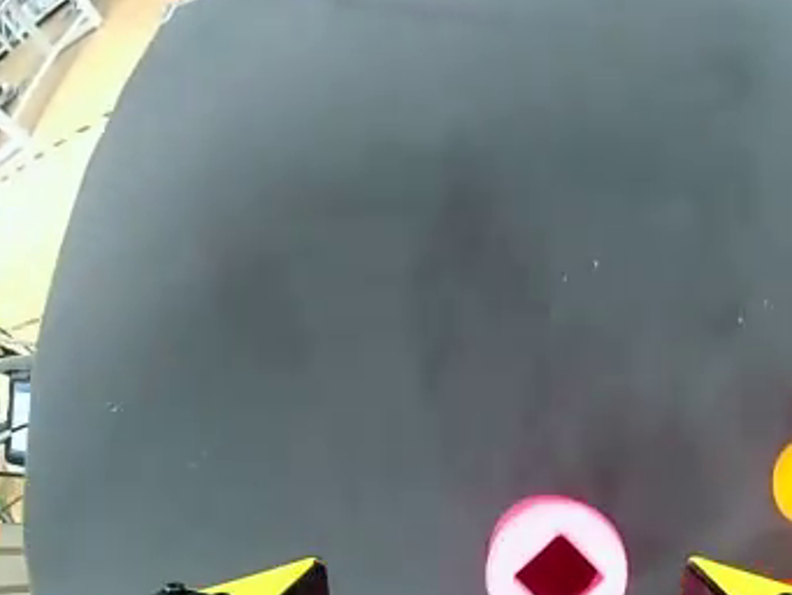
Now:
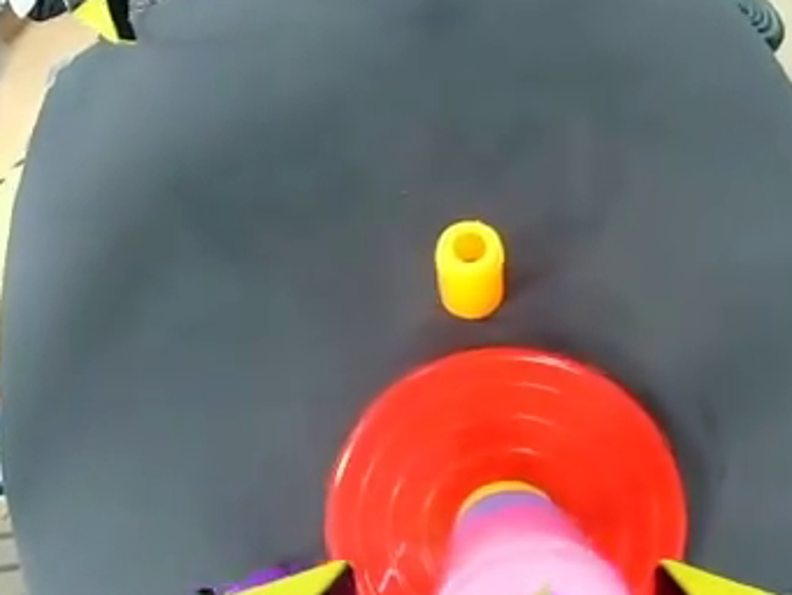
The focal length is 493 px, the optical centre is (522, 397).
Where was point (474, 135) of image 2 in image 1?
out of view
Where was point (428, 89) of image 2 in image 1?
[752, 164]
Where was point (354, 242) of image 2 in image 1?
[670, 379]
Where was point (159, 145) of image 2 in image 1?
[319, 119]
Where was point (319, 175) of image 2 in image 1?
[610, 248]
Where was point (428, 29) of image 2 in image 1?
[732, 76]
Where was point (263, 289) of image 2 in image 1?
[513, 417]
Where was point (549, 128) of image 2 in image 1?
out of view
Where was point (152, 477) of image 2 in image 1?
out of view
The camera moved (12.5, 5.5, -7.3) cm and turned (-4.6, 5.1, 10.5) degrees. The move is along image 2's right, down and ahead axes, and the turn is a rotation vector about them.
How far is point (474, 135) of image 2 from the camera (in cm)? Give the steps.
In image 1: out of view, so can't triangulate
Estimated depth ≈ 25.7 cm
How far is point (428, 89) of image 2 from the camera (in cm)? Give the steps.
In image 1: (752, 164)
Lens distortion: too large to triangulate
Estimated depth ≈ 26.1 cm
